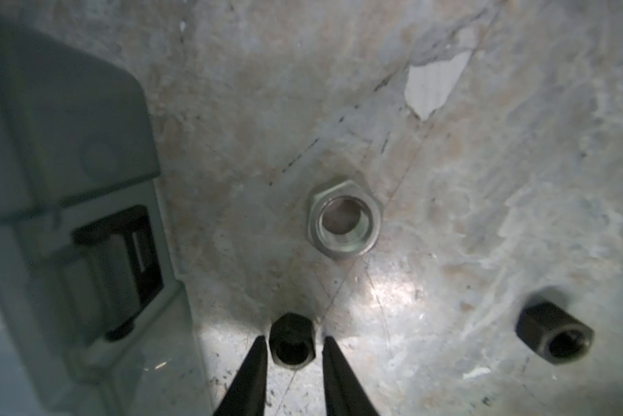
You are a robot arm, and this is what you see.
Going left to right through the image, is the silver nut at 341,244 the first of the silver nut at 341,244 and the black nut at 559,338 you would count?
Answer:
yes
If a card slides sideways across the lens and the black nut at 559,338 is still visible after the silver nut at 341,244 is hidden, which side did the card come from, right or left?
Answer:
left
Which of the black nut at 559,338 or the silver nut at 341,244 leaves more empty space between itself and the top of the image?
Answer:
the black nut
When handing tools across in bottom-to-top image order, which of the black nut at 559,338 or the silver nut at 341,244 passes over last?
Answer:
the silver nut
